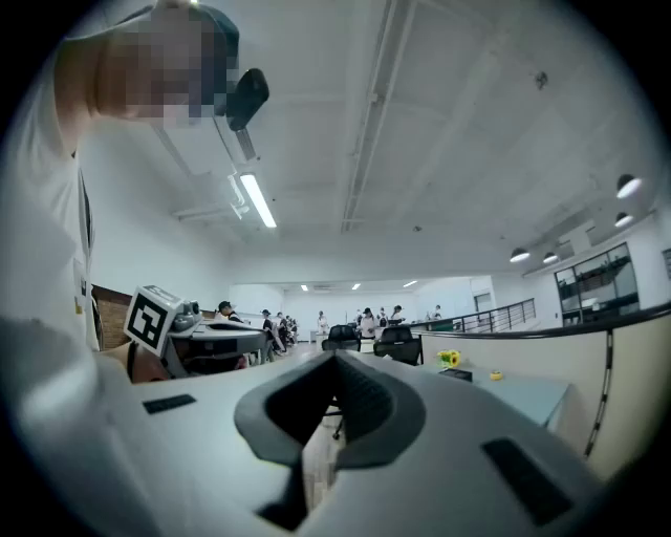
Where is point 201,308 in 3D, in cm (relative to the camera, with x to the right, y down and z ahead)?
(-252.3, 73.0, 239.4)

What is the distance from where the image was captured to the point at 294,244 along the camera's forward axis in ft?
12.338

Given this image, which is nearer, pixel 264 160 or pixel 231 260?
pixel 264 160

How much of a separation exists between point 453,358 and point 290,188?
316.3cm

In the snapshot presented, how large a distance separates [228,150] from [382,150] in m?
2.093

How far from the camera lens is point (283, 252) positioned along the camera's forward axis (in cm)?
369.8

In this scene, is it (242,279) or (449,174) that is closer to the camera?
(449,174)

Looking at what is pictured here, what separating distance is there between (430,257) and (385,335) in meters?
3.201

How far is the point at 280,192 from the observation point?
2.590 m

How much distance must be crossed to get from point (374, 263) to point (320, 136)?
282.9 cm

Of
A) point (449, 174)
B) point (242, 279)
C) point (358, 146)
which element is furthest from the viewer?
point (242, 279)

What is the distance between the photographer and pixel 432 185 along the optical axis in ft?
8.699

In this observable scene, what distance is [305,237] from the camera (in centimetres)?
382.3

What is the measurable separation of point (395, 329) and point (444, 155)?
284.1cm

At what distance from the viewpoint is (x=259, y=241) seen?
3706mm

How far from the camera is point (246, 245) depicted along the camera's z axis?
3.649 m

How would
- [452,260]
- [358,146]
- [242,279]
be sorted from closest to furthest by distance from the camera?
[358,146] → [242,279] → [452,260]

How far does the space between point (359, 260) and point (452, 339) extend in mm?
2704

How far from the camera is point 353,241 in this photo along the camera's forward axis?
3.858 meters

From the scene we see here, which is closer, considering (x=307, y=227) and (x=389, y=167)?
(x=389, y=167)

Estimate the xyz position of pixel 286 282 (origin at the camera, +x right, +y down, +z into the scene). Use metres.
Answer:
(-1.144, 0.293, 3.527)

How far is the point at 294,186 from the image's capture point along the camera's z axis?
8.245 ft

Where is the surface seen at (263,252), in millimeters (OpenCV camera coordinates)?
(-1783, -431, 3655)
